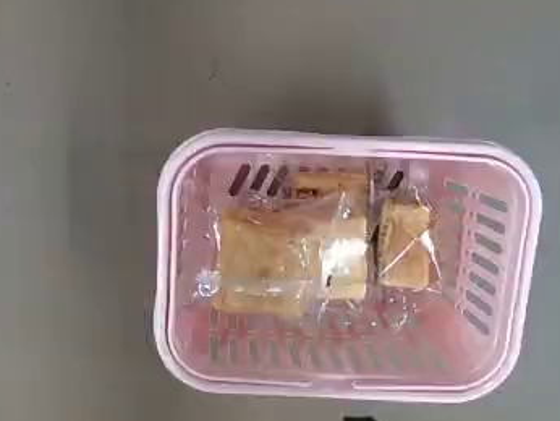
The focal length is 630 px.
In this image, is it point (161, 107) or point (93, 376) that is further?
point (93, 376)

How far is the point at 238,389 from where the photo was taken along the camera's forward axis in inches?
18.64

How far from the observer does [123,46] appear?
56.3cm

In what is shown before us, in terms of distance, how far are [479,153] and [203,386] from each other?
0.257 meters

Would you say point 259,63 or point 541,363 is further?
point 541,363

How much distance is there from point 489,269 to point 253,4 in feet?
1.005

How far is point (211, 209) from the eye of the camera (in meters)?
0.586

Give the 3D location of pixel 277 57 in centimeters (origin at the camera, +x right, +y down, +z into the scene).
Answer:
(-0.3, -14.1, 58.0)

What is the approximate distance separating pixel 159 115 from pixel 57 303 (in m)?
0.215

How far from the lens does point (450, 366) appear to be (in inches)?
20.03

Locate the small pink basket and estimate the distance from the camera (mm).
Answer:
[342, 266], 514 mm

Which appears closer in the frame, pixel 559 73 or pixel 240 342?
pixel 240 342

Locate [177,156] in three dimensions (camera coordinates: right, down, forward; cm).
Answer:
(-7.1, -3.7, 42.8)

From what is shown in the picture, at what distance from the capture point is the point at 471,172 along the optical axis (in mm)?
528

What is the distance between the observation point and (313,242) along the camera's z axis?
1.622ft

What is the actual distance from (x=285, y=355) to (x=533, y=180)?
0.765ft

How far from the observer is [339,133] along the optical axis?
603mm

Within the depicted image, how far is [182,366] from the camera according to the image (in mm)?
458
